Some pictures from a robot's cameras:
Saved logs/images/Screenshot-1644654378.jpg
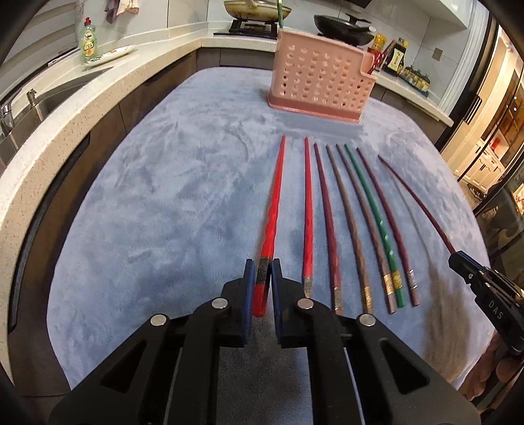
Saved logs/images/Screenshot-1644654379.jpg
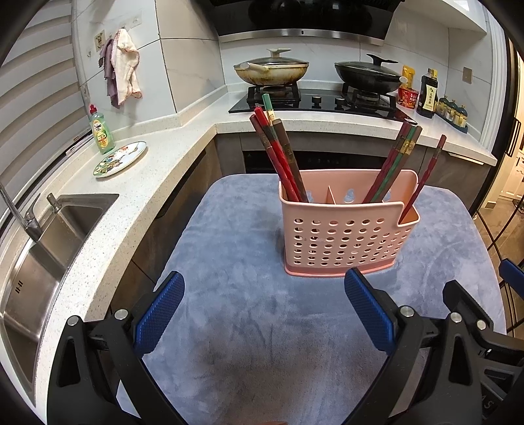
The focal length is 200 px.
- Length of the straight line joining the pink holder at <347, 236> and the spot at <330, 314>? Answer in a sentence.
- A string stretched from the pink holder at <347, 236> to the spot at <330, 314> would measure 4.6 inches.
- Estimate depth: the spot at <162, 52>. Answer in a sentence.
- The range from the camera to the spot at <162, 52> is 17.7 inches.
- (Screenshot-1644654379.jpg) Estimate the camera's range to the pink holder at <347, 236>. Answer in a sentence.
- The distance from the camera to the pink holder at <347, 236> comes out to 8.5 inches.
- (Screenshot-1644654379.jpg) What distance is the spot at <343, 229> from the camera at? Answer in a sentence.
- The distance from the camera to the spot at <343, 229> is 8.3 inches.
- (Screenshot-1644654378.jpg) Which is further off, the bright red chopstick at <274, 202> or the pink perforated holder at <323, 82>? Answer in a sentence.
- Of the bright red chopstick at <274, 202> and the pink perforated holder at <323, 82>, the one with the larger depth is the pink perforated holder.
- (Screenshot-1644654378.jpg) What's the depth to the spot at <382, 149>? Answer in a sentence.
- Measured from the camera, the spot at <382, 149> is 11.8 inches away.
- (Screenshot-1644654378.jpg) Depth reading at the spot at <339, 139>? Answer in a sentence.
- The spot at <339, 139> appears at a camera distance of 11.4 inches.
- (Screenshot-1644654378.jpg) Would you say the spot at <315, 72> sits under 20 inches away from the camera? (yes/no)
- Yes.
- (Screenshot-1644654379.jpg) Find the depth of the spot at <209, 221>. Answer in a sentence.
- The spot at <209, 221> lies at roughly 15.6 inches from the camera.
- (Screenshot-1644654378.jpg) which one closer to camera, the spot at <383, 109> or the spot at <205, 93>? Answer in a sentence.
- Checking the spot at <383, 109> against the spot at <205, 93>, the one with less depth is the spot at <205, 93>.
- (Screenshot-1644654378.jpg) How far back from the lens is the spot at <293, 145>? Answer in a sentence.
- The spot at <293, 145> appears at a camera distance of 10.3 inches.
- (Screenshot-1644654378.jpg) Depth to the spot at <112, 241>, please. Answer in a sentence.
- The spot at <112, 241> is at a depth of 6.0 inches.
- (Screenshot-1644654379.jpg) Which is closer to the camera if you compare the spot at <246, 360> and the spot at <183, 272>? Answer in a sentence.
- Of the spot at <246, 360> and the spot at <183, 272>, nearest the camera position is the spot at <246, 360>.
